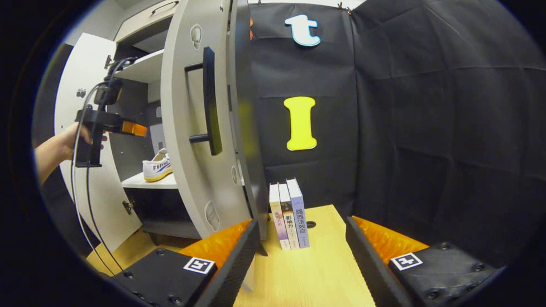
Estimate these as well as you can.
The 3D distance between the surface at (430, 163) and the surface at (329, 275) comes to 576 mm.
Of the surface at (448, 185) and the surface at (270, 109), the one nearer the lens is the surface at (448, 185).
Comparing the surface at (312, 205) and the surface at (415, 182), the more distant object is the surface at (312, 205).
